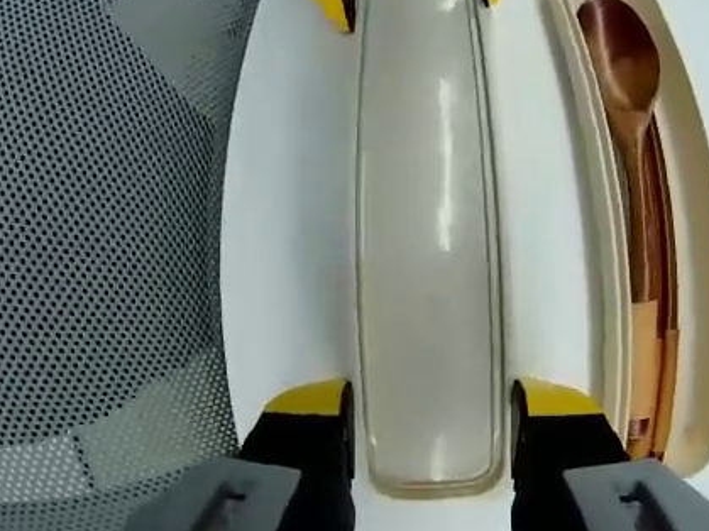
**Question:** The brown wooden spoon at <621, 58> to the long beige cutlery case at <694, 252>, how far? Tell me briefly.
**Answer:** Around 8.3 centimeters.

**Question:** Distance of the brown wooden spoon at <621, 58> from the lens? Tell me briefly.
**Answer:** 9.2 centimeters or so.

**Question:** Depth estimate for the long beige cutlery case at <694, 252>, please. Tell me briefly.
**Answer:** Roughly 9.0 centimeters from the viewpoint.

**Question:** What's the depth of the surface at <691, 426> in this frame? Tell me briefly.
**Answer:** 8.5 centimeters or so.

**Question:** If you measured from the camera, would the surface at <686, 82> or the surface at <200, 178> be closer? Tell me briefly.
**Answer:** It looks like the surface at <686, 82> is nearer.

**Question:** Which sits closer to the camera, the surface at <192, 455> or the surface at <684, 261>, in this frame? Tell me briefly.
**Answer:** The surface at <684, 261> is closer to the camera.

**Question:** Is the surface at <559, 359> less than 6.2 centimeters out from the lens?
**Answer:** no

